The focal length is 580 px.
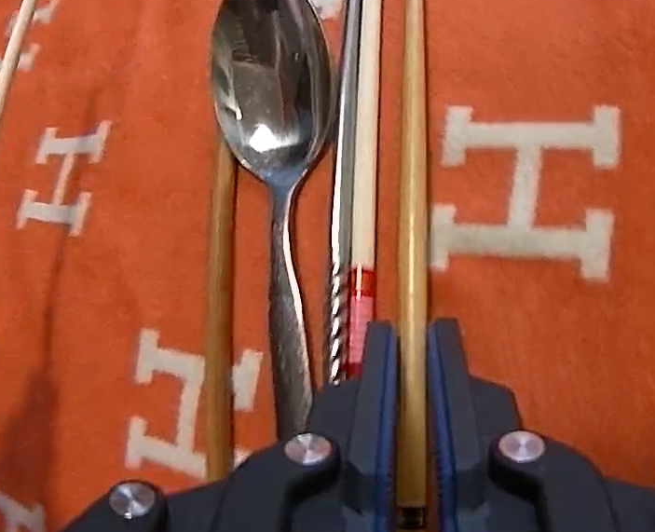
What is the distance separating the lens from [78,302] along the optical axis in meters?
0.19

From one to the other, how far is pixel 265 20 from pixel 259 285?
0.247 ft

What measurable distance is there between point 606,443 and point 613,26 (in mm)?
108

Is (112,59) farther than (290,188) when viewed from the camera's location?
Yes

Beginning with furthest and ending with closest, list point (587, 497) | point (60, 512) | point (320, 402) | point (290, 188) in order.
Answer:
1. point (60, 512)
2. point (290, 188)
3. point (320, 402)
4. point (587, 497)

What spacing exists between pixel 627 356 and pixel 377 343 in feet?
0.19

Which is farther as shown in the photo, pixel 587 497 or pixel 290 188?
pixel 290 188

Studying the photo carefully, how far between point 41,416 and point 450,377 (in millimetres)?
164

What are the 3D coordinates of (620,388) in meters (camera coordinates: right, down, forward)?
(0.065, 0.030, 0.116)

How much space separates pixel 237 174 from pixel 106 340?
0.07 metres

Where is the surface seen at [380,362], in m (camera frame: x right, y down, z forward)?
(0.010, 0.018, 0.108)

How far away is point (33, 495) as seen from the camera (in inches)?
7.47

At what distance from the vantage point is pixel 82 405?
0.18 metres

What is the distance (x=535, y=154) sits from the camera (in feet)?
0.44

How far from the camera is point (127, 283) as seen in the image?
0.604ft

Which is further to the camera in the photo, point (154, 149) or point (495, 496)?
point (154, 149)

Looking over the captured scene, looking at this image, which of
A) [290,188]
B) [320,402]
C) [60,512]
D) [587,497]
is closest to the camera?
[587,497]

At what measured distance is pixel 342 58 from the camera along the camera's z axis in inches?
6.32

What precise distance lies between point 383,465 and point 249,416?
79 millimetres

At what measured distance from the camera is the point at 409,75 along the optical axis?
14.9cm

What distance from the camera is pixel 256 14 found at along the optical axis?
15.4 cm

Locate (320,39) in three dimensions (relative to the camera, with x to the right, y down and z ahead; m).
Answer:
(-0.003, -0.063, 0.153)

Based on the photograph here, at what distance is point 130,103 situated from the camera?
0.20 metres
